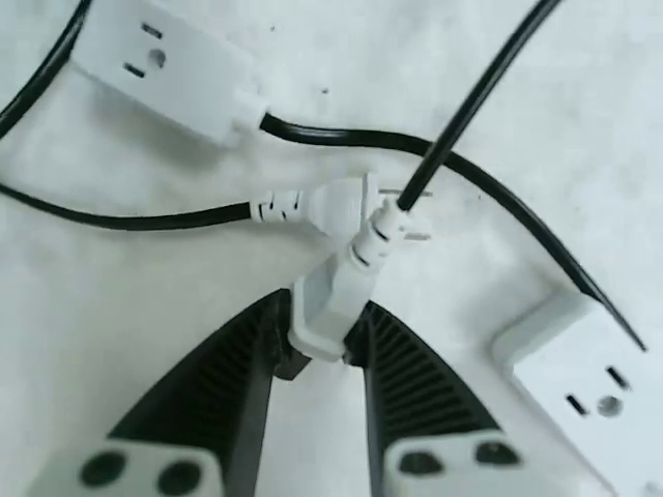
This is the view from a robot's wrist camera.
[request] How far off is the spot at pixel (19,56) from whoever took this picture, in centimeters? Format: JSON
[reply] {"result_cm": 15.7}
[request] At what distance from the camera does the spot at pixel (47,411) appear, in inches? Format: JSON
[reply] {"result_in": 6.6}
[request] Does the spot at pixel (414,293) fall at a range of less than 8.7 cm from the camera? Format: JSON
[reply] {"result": false}
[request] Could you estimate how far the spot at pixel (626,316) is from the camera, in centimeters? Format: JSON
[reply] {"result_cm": 13.0}
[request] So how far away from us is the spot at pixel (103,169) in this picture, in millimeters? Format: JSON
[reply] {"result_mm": 155}
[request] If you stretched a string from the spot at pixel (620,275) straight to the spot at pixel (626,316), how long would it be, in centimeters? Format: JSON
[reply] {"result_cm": 1.2}
